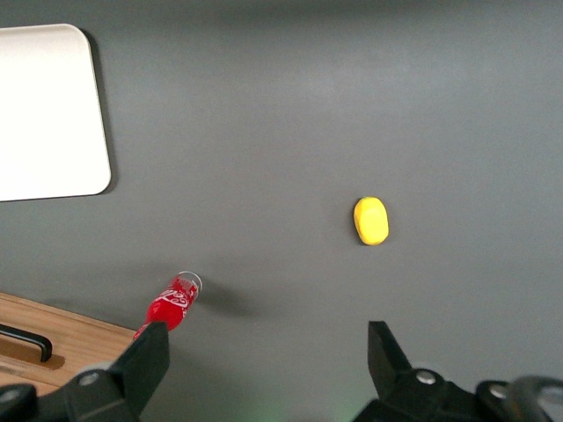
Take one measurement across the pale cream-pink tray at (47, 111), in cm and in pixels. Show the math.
Real size ≈ 27.5 cm
Opposite edges: (46, 25), (58, 197)
Size in the image = √((58 − 46)² + (197 − 25)²) = 172 px
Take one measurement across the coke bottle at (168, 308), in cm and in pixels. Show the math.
Real size ≈ 5.1 cm
Opposite edges: (156, 298), (181, 320)
Size in the image = √((181 − 156)² + (320 − 298)²) = 33 px
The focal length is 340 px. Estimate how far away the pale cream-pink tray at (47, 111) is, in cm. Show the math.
Distance from the camera = focal length × real size / size in the image = 340 × 27.5 / 172 = 54.4 cm
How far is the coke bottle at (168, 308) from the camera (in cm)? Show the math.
Distance from the camera = focal length × real size / size in the image = 340 × 5.1 / 33 = 52.5 cm
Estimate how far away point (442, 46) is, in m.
0.536
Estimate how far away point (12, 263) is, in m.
0.601
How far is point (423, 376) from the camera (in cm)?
9.3
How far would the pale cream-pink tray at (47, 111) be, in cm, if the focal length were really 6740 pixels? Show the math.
Distance from the camera = focal length × real size / size in the image = 6740 × 27.5 / 172 = 1077.6 cm
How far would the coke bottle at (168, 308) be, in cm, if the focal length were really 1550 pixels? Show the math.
Distance from the camera = focal length × real size / size in the image = 1550 × 5.1 / 33 = 239.5 cm
